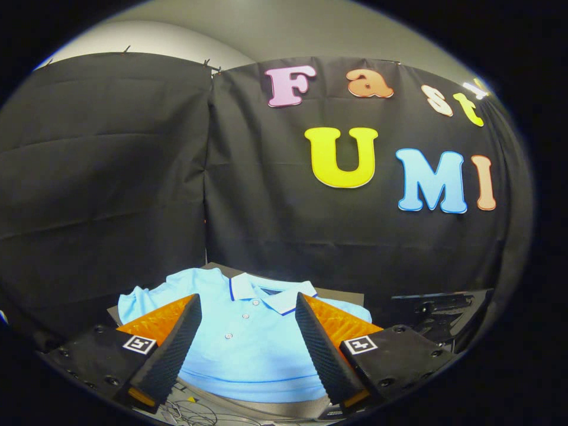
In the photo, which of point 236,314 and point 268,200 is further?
point 268,200

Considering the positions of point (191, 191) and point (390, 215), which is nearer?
point (390, 215)

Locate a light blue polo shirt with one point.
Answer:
(248,342)

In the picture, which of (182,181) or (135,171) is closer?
(135,171)

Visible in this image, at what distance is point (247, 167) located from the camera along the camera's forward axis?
877mm

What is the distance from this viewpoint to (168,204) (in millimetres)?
737

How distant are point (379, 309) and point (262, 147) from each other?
1091mm

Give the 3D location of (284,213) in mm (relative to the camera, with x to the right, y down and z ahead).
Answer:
(2, 4, 901)

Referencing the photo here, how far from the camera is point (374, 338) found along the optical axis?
6.6 centimetres

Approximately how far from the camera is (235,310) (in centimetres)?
24.4

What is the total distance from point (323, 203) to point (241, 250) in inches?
18.94

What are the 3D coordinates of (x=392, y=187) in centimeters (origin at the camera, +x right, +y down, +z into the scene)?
(47.2, -12.9, 73.5)

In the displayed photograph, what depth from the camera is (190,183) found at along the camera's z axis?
0.82 m

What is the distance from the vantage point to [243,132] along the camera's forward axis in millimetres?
861

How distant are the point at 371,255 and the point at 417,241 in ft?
0.75

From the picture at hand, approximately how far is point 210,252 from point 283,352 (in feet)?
2.88

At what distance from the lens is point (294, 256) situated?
3.009 feet

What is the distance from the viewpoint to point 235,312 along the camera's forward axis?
9.44 inches
